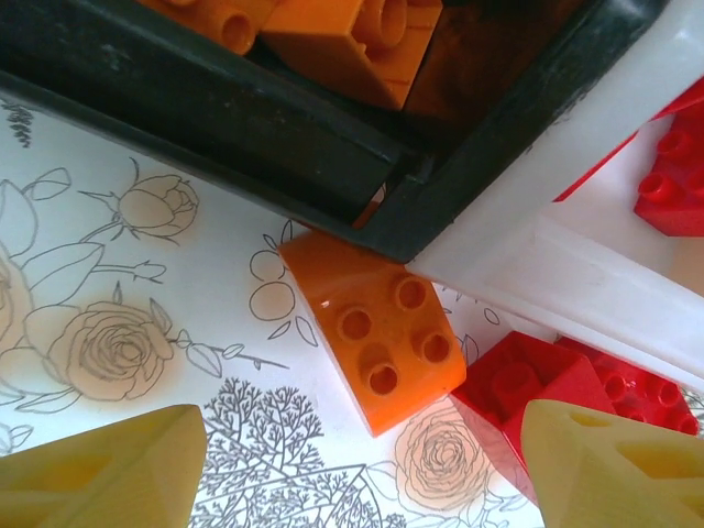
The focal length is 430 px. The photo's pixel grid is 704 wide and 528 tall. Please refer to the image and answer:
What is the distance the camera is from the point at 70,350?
0.356 feet

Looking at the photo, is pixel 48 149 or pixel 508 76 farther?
pixel 48 149

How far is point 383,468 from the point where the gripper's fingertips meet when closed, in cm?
5.2

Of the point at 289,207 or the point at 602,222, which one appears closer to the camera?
the point at 289,207

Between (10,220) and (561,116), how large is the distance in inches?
4.80

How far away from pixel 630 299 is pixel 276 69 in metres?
0.105

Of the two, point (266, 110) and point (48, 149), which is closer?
point (266, 110)

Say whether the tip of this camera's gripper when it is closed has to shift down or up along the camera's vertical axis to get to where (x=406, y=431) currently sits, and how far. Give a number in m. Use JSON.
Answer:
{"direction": "down", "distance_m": 0.019}

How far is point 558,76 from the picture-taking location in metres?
0.062

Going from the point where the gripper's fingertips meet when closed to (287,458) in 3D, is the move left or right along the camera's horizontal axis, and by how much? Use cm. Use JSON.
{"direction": "left", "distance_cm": 2.2}

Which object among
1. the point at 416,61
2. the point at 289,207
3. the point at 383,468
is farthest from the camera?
the point at 383,468

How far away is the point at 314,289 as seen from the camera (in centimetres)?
10.9

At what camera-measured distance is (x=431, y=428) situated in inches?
5.47

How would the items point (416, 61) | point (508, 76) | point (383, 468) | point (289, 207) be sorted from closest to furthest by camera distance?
1. point (508, 76)
2. point (289, 207)
3. point (416, 61)
4. point (383, 468)

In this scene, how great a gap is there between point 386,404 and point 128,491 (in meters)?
0.064

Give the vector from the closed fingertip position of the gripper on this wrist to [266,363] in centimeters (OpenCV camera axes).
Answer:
(-2.7, -0.6, 2.9)

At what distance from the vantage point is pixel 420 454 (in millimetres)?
138

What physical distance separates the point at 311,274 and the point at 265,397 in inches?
1.60

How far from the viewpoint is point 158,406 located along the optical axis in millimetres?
115

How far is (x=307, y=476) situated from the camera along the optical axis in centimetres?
12.9

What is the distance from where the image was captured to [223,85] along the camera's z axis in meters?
0.073

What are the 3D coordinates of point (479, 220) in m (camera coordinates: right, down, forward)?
(0.024, -0.009, 0.085)

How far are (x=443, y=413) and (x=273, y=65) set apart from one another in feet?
0.377

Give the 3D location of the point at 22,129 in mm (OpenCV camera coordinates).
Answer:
(-80, -33, 102)

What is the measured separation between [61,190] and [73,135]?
14mm

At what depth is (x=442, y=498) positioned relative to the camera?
14.2cm

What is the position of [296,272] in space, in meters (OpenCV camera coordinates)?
(-0.015, 0.002, 0.112)
